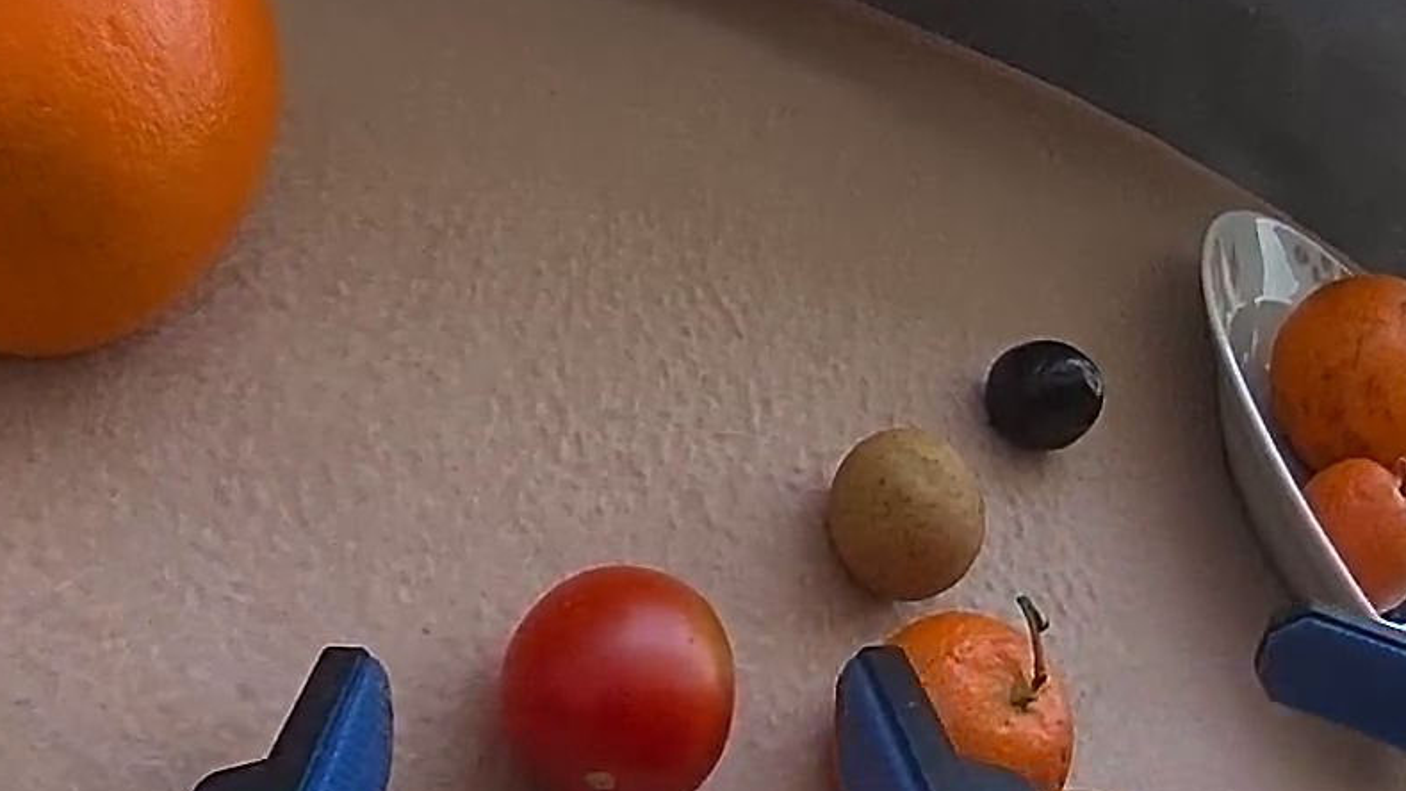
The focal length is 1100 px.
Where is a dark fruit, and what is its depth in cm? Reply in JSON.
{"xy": [1038, 391], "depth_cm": 21.3}
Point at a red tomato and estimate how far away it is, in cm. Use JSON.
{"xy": [621, 665], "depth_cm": 12.8}
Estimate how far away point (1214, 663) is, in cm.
21.2
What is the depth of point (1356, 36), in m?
0.276
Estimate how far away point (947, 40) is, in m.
0.287
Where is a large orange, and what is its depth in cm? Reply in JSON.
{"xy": [57, 93], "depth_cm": 11.0}
